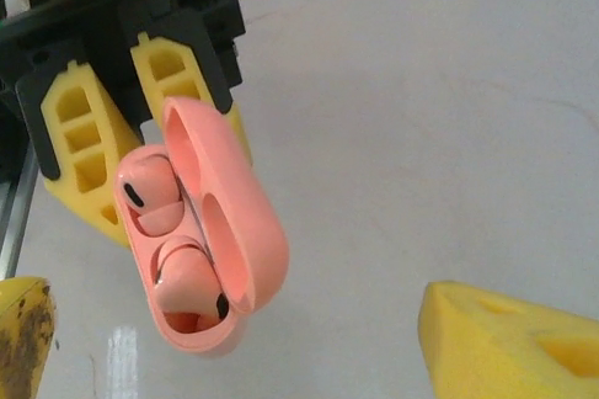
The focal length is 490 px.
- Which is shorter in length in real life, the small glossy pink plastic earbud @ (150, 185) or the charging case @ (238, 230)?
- the small glossy pink plastic earbud
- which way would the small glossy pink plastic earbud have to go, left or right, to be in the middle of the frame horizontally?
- right
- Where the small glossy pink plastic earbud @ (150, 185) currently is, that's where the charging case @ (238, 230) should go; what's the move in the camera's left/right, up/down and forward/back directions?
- left 2.3 cm, then up 0.7 cm, then forward 2.6 cm
